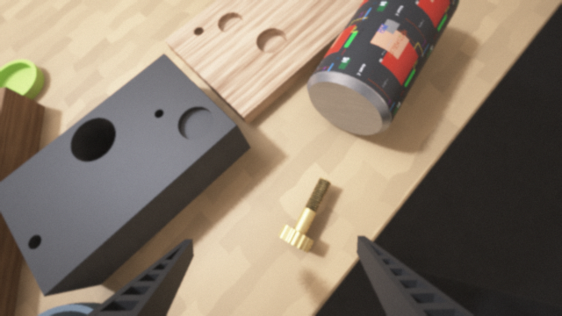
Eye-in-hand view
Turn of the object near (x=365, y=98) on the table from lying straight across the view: 57 deg
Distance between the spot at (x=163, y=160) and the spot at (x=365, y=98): 5.4 inches
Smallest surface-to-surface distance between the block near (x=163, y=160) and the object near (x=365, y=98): 2.3 inches
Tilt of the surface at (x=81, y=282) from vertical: 0 deg
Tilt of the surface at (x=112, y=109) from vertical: 90 deg
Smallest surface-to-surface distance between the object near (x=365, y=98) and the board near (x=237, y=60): 0.2 inches
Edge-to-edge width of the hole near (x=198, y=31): 0.4 inches
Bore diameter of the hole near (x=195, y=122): 1.0 inches
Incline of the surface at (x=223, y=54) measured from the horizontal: 0 deg
